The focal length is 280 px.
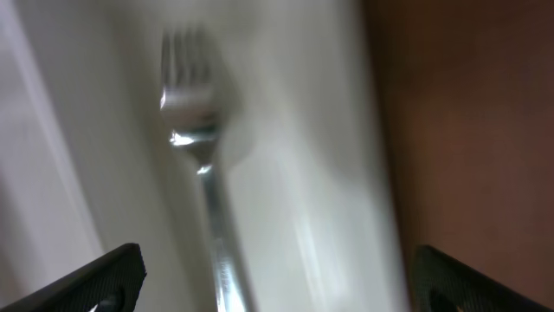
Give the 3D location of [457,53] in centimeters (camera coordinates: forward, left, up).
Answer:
(16.2, -10.7, 5.9)

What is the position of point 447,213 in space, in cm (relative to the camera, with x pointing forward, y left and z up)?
(17.5, -10.8, -3.7)

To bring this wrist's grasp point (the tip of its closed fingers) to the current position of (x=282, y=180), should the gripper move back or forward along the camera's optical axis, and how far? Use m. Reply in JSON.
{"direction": "forward", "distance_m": 0.071}

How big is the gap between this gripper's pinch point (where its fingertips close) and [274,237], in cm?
7.5

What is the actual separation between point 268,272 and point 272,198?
0.151 ft

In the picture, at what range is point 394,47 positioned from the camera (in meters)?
0.158

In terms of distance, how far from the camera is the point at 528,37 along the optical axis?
0.544 ft

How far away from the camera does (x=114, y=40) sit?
144 mm

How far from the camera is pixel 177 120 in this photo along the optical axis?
0.150m

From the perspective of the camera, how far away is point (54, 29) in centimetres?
14.1

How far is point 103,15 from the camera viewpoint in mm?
140

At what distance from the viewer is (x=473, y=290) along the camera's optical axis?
6.6cm

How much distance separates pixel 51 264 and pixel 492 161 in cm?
27.2

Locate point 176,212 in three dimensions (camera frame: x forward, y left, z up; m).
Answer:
(0.160, 0.056, -0.033)

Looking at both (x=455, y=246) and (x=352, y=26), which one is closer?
(x=352, y=26)

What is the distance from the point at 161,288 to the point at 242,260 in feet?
0.154

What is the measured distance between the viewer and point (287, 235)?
16.9 centimetres

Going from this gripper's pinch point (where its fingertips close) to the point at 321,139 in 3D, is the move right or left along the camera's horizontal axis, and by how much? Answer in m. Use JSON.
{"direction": "right", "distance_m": 0.027}

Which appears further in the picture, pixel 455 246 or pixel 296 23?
pixel 455 246

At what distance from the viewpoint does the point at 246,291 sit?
17.0 centimetres

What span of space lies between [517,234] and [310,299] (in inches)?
5.67

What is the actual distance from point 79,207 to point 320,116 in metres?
0.146

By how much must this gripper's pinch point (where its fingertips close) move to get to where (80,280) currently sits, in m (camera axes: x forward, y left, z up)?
(-0.028, 0.047, 0.005)

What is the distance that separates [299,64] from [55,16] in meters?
0.127

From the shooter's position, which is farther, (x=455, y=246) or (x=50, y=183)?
(x=455, y=246)
